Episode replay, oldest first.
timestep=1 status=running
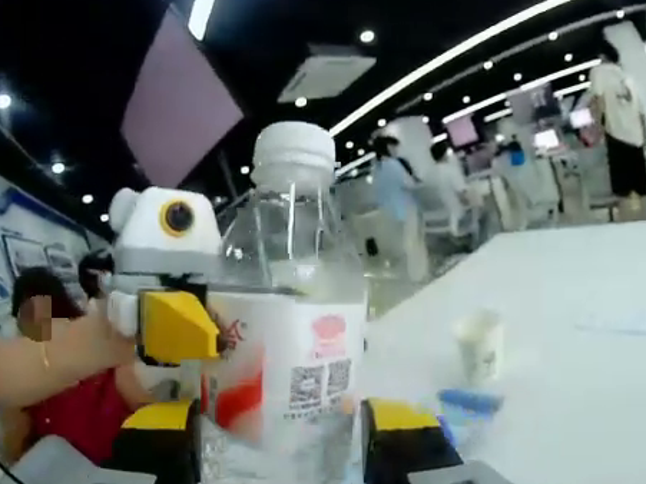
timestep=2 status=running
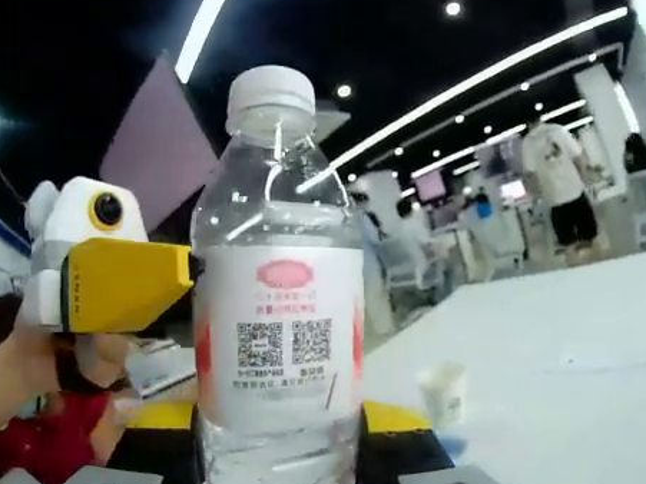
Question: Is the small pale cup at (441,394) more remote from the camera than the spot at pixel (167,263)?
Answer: yes

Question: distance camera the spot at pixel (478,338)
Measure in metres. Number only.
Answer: 0.597

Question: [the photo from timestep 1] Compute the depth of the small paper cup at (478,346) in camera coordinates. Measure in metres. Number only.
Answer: 0.328

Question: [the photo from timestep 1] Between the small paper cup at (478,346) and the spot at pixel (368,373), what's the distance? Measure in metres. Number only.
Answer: 0.214

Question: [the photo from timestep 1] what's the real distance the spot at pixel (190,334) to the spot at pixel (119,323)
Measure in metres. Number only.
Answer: 0.063

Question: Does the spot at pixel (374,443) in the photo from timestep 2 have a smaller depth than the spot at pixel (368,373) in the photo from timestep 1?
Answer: yes

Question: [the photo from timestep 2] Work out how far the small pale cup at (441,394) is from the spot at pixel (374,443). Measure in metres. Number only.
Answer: 0.331

